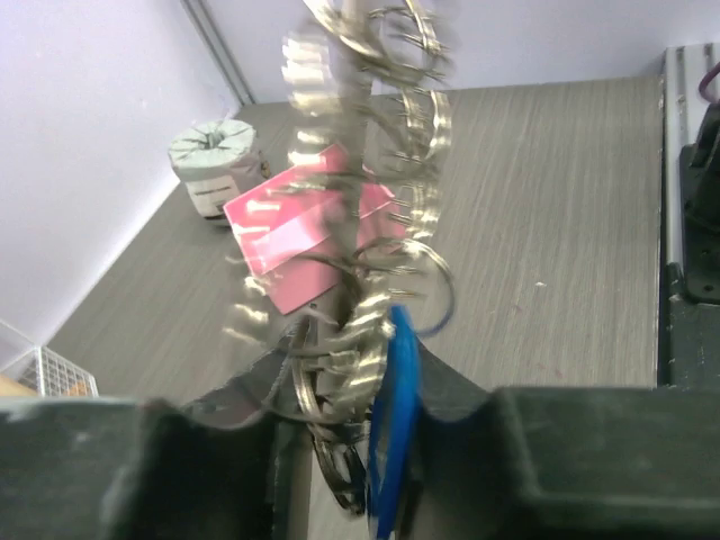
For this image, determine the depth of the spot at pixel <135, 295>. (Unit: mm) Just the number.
601

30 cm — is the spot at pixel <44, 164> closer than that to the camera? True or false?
False.

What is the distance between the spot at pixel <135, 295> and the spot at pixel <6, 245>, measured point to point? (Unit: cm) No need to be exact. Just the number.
17

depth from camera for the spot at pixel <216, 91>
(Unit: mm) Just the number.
848

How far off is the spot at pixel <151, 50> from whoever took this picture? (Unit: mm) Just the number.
719

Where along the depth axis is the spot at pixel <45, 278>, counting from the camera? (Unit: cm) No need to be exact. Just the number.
61

